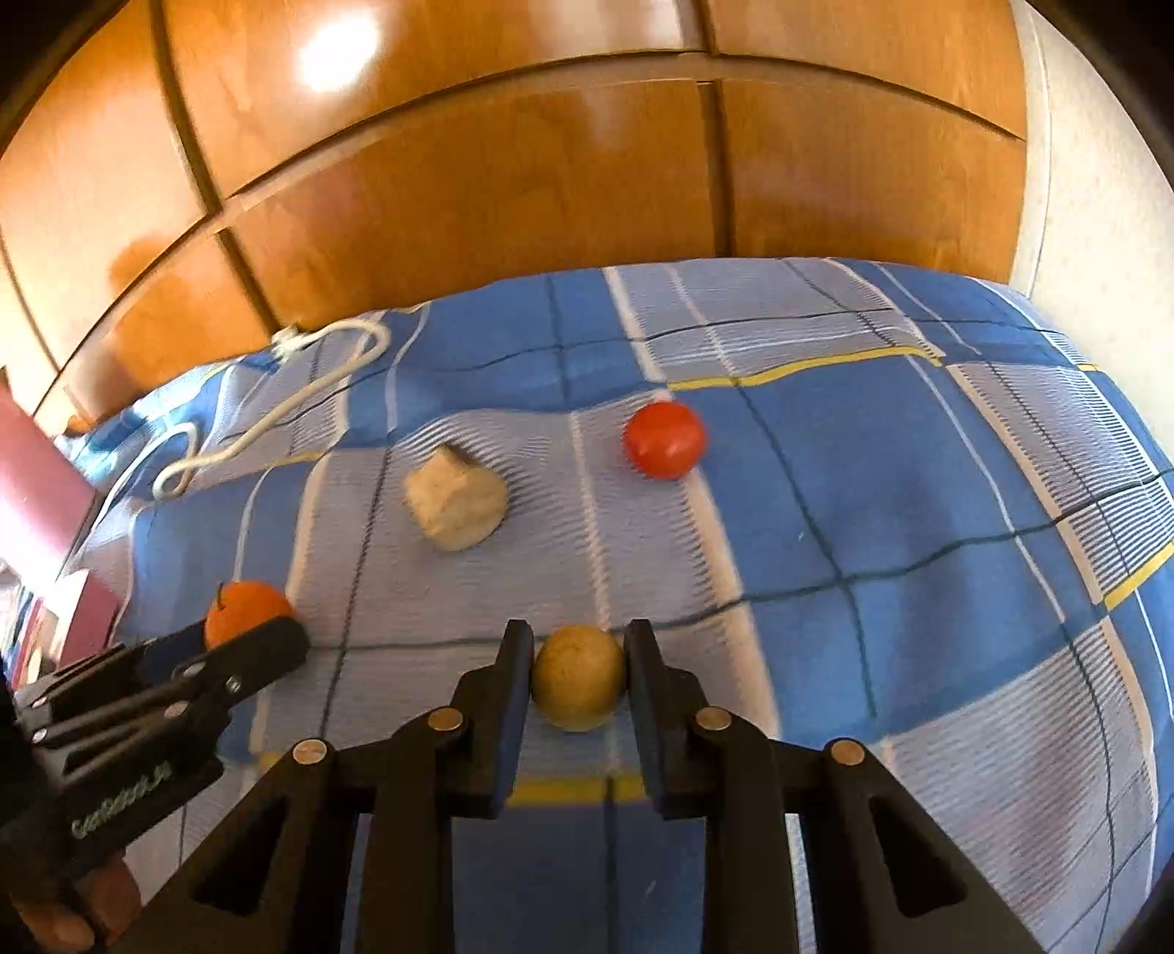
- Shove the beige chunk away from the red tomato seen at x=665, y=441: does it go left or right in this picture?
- left
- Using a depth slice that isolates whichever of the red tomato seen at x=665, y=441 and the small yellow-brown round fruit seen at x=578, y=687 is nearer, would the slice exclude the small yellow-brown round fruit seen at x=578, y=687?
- no
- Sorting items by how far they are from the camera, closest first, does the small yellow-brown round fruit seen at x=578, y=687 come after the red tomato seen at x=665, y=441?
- no
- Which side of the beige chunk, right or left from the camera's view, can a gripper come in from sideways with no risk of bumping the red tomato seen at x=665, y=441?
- left
